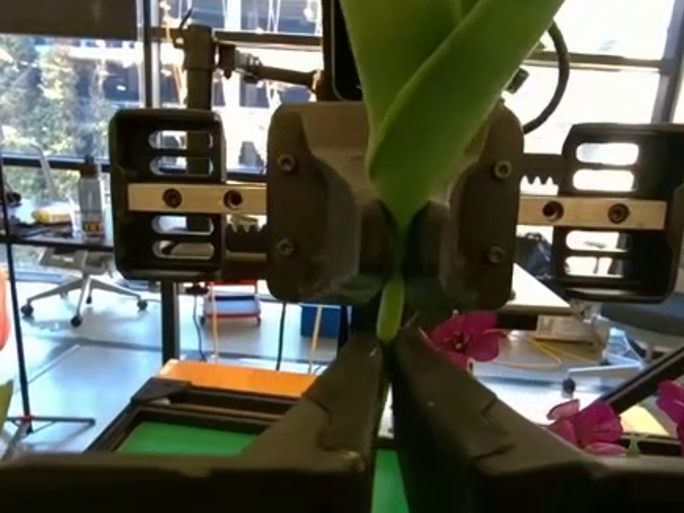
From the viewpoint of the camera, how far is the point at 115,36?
3.146m

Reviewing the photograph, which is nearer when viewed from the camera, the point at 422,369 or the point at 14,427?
the point at 422,369

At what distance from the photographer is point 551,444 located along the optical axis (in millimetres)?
60

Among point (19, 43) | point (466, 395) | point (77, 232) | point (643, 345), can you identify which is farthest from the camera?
point (19, 43)

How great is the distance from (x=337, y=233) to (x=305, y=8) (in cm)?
345.0

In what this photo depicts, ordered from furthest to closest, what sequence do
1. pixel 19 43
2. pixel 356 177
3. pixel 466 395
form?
1. pixel 19 43
2. pixel 356 177
3. pixel 466 395

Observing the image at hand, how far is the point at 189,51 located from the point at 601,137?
89.7cm

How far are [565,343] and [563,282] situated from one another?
3314mm

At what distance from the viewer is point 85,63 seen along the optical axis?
3206mm

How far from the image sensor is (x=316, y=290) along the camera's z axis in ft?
0.503

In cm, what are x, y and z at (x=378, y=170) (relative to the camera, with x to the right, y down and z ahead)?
(0.7, -1.7, 9.9)

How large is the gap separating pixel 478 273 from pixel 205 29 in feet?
3.037

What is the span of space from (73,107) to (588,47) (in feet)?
10.626

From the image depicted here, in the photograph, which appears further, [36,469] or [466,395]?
[466,395]

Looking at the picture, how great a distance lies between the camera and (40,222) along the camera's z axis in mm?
2009

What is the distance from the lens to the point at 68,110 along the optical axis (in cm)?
325.6

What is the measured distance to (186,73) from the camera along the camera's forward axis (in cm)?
93.3

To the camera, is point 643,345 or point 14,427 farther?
point 643,345

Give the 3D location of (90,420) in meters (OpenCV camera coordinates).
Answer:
(-1.039, 0.679, 2.078)

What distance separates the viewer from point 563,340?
317.6 cm

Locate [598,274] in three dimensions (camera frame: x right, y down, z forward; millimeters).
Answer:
(87, 6, 172)

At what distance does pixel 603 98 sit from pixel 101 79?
3.156 metres

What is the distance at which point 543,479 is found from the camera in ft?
0.136
